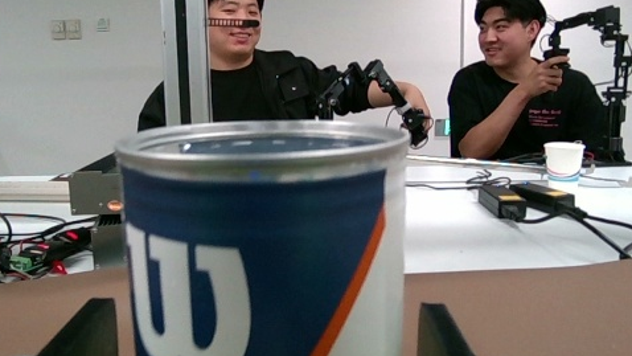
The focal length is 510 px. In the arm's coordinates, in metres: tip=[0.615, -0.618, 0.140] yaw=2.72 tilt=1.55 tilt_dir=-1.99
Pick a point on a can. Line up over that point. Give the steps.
Can: at (263, 225)
Where the gripper would land: (269, 338)
Error right in the image ≈ 0.004 m
Error up in the image ≈ -0.056 m, ignoring height (the point only appears above the landing spot because of the viewpoint)
Image right, in the arm's axes = (cos(yaw), sin(yaw)) = (cos(2.72), sin(2.72)) = (-0.912, 0.409)
Image up, in the arm's axes = (-sin(yaw), cos(yaw)) = (-0.409, -0.912)
Move = error right * image right + error up * image up = 0.004 * (-0.912, 0.409) + (-0.056) * (-0.409, -0.912) = (0.019, 0.053) m
New position = tip + move = (0.615, -0.618) + (0.019, 0.053) = (0.634, -0.565) m
Distance to move = sqrt(0.019^2 + 0.053^2) = 0.056 m
Lined up before the move (within 0.02 m)? 0.056 >= 0.02, so no
